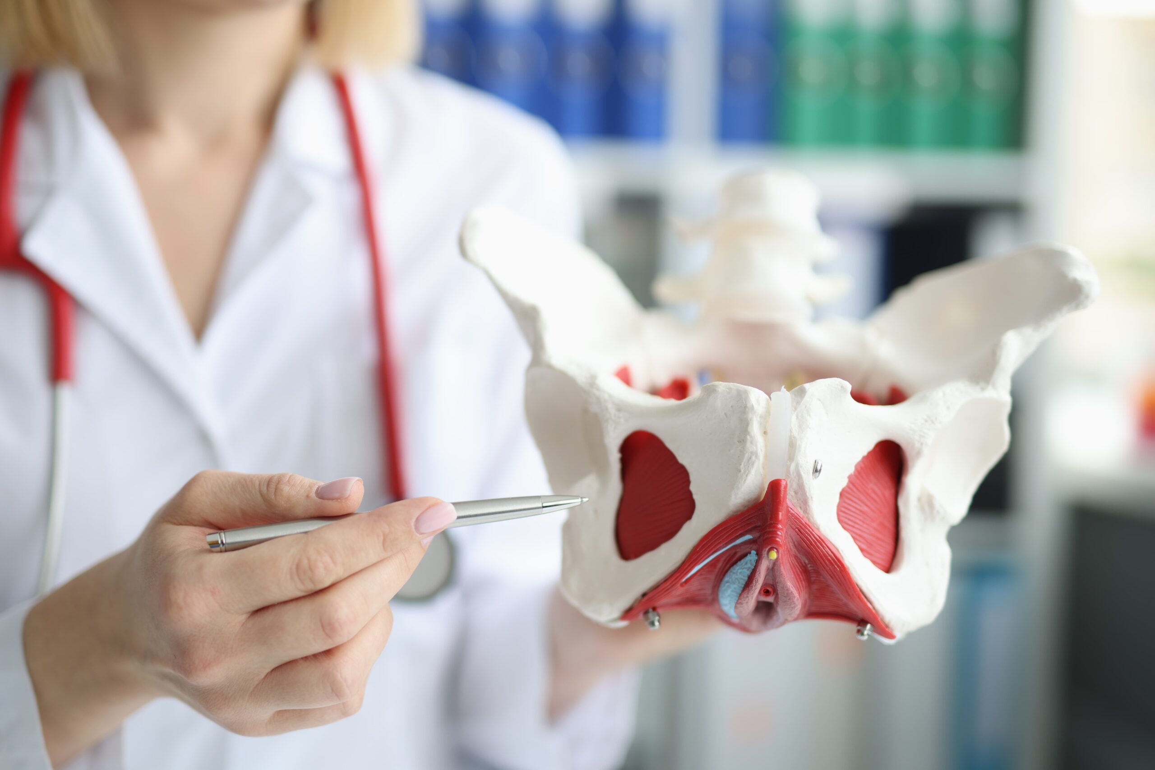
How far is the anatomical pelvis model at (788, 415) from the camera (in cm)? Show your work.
Edge pixels: (467, 260), (1088, 260)
Physical size: about 35.0 cm
Size in pixels = 1088 - 467 = 621 px
Focal length: about 880 px
Depth = focal length * physical size / size in pixels = 880 * 35.0 / 621 = 49.6 cm
